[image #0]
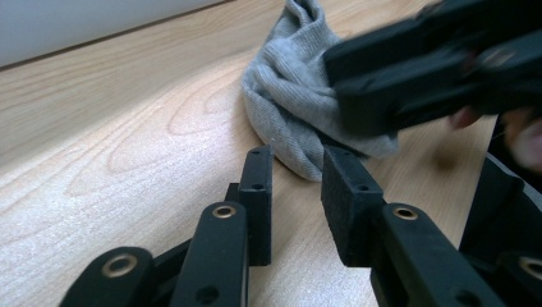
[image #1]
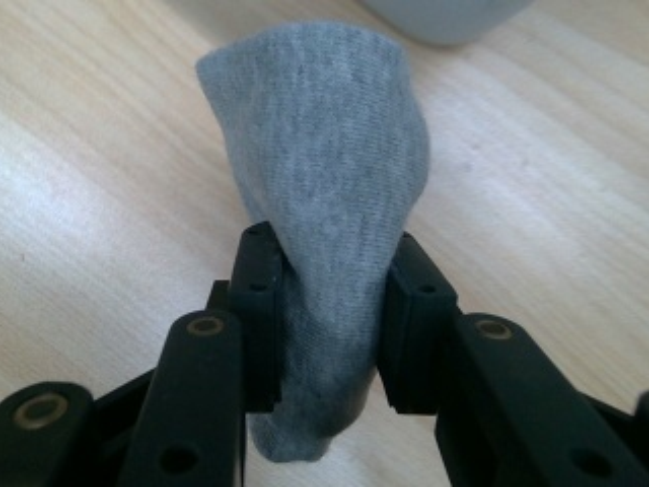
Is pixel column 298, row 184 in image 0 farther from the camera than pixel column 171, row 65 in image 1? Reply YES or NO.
NO.
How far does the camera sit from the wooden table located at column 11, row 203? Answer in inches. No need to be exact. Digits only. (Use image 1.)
6
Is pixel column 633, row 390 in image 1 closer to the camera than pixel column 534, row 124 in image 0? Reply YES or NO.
NO.
